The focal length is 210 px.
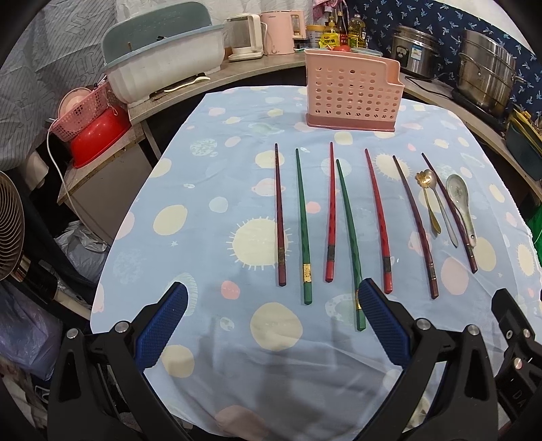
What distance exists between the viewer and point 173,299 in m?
0.09

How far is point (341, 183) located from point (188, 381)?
11.65 inches

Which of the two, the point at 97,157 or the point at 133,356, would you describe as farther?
the point at 97,157

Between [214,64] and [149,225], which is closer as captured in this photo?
[149,225]

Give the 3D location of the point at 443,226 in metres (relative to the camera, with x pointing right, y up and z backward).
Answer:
(0.234, -0.008, -0.211)

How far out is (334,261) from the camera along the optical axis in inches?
8.15

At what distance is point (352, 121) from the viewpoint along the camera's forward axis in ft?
1.12

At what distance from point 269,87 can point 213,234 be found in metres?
0.46

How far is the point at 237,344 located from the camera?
16.4 centimetres

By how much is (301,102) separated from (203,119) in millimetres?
231

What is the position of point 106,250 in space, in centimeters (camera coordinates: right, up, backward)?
(-62.3, -11.3, -60.5)

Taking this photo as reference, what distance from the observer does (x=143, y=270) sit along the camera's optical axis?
21.5 cm

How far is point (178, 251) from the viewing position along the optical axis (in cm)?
23.0

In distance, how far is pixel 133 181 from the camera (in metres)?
0.56

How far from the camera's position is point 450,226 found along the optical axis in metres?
0.21

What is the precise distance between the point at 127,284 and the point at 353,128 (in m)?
0.44

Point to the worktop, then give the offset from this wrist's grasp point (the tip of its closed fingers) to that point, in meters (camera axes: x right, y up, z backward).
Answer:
(217, 353), offset (-0.049, -0.087, -0.029)

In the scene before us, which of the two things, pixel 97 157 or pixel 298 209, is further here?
pixel 97 157
